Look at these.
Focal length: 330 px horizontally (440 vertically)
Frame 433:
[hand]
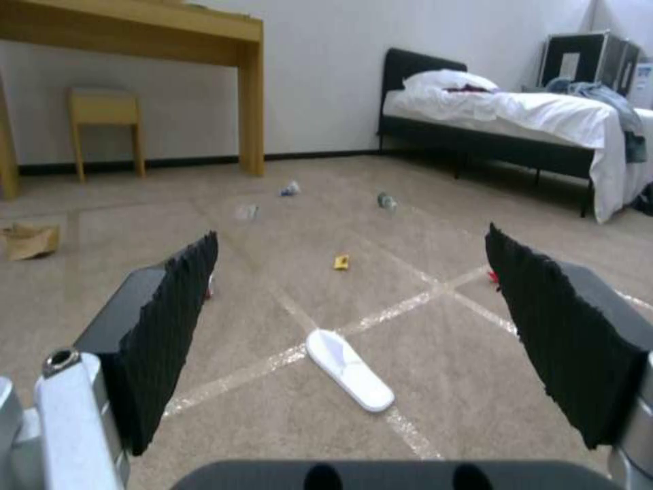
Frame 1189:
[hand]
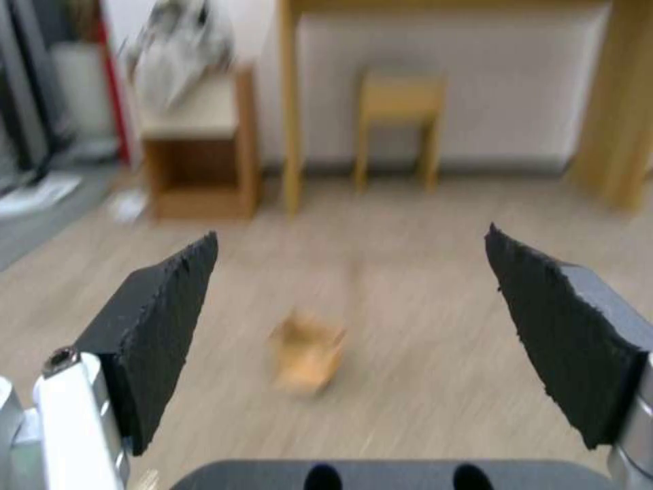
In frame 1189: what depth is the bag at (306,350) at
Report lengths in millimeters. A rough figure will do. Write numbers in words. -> seven hundred nineteen millimetres
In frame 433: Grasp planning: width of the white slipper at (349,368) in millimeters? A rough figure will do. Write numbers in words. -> ninety millimetres
